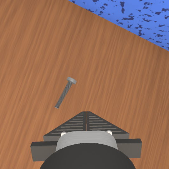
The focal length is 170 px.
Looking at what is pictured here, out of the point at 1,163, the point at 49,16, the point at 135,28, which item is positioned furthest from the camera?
the point at 135,28

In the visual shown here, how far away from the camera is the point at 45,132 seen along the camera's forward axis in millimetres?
314

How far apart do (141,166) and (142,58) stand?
24.7cm

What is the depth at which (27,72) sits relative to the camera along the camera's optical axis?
30.8 centimetres

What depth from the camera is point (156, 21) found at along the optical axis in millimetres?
306

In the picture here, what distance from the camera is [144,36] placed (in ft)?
1.224

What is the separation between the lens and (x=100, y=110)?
1.140 feet

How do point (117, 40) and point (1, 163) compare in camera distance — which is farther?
point (117, 40)

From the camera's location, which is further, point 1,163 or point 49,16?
point 49,16

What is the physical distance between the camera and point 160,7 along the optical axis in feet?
0.880

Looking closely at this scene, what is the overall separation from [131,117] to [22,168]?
24.0 cm

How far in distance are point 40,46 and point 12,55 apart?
0.053 metres

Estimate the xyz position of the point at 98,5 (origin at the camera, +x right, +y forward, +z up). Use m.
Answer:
(0.026, 0.319, 0.152)

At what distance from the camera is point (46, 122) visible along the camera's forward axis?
1.033 feet

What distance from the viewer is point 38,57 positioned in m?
0.314

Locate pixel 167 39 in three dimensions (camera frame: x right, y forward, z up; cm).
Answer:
(18.0, 35.6, 9.8)

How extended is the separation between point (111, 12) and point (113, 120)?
0.222m
